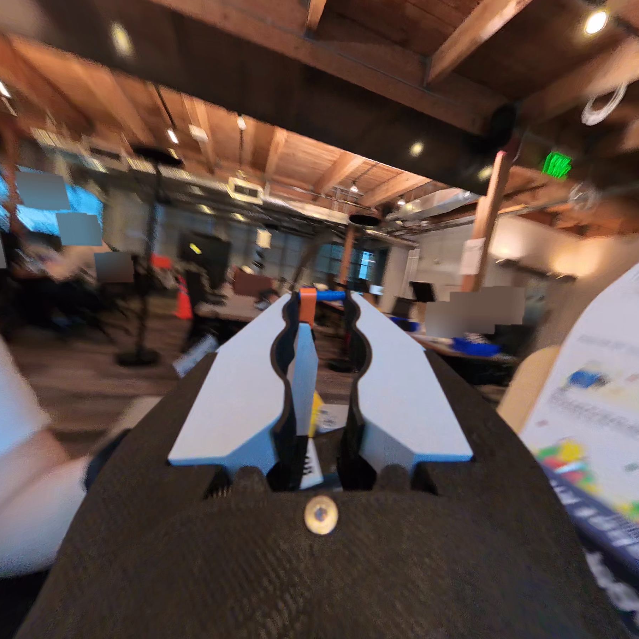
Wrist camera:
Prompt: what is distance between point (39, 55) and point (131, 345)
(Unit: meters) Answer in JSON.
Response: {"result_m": 4.5}

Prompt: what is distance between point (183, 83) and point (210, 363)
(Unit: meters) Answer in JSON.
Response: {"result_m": 3.2}

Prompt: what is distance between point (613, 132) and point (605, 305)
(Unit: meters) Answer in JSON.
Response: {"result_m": 4.8}

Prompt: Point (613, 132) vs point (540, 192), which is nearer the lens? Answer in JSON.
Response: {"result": "point (613, 132)"}

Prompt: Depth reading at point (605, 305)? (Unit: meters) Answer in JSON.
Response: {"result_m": 0.4}

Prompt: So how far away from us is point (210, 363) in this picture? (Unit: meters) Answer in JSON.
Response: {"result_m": 0.1}

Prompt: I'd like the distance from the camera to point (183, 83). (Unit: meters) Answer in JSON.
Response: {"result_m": 2.4}

